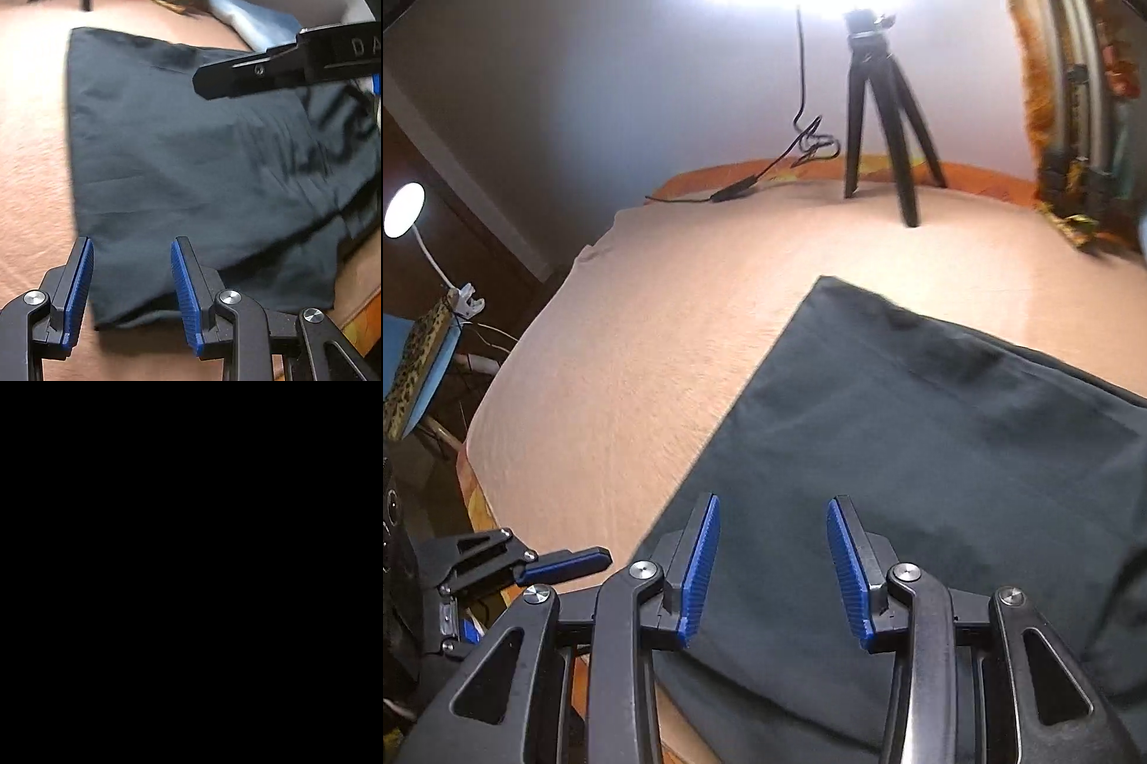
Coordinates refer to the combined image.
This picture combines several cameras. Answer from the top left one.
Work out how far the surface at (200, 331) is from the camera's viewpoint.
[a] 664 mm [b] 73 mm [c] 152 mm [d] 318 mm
b
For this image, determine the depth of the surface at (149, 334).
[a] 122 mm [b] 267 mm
a
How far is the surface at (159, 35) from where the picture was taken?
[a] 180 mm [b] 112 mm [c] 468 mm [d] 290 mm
d
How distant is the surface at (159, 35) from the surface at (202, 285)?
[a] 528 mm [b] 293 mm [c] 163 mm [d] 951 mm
b
